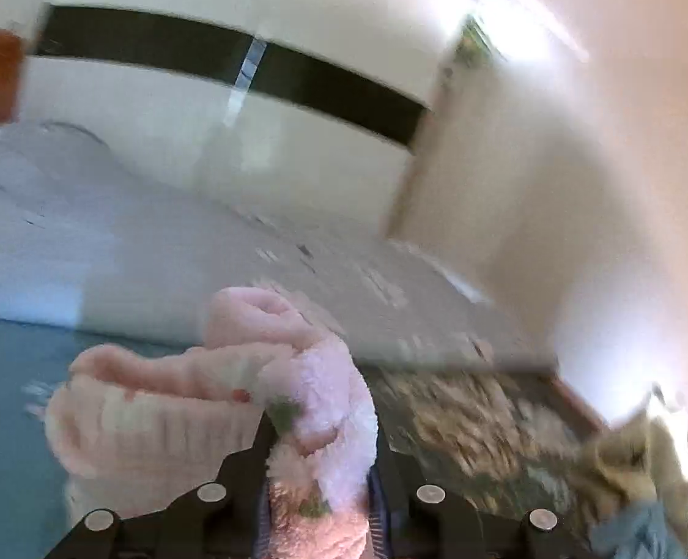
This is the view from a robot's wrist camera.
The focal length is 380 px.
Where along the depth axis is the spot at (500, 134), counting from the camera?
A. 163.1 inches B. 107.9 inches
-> B
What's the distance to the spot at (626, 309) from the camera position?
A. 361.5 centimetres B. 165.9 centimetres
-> B
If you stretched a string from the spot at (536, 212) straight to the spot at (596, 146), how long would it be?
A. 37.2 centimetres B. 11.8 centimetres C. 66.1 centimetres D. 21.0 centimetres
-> C
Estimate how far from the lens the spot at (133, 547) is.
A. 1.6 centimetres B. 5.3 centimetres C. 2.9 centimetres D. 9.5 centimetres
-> B
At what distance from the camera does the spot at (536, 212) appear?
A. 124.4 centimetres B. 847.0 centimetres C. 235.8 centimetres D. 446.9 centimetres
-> C
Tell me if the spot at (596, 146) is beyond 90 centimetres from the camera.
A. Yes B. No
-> A
